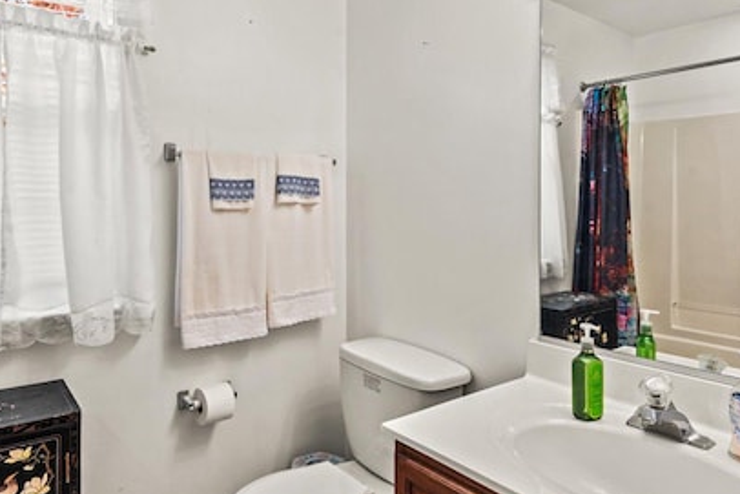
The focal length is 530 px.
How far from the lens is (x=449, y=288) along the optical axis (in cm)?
180

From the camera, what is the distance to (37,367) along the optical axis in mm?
1525

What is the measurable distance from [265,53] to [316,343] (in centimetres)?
116

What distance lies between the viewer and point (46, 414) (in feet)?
4.32

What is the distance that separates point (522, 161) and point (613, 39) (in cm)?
39

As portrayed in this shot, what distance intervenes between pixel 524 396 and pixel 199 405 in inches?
41.1

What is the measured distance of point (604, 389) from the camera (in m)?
1.37

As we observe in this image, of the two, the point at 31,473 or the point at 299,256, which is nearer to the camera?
the point at 31,473

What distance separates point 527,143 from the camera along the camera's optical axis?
1.55 meters

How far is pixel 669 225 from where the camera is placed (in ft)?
4.25

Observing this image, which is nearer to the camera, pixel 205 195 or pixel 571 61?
pixel 571 61

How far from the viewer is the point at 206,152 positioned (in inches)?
68.8

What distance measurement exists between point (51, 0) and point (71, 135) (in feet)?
1.30

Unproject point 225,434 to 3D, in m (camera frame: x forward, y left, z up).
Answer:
(1.93, 0.53, -0.67)

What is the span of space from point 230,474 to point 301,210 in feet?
3.27

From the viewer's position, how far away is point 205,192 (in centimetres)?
174

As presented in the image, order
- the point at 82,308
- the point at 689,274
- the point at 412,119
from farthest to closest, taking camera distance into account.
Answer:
the point at 412,119 > the point at 82,308 > the point at 689,274

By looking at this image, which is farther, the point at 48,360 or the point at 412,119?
the point at 412,119

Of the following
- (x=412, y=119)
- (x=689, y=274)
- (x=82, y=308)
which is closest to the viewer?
(x=689, y=274)

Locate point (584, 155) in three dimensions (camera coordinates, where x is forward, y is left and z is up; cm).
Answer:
(145, -57, 25)

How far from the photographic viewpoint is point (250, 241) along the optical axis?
187 centimetres

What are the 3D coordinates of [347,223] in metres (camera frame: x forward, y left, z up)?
(2.24, 0.10, 0.11)

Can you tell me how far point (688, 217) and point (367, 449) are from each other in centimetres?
119
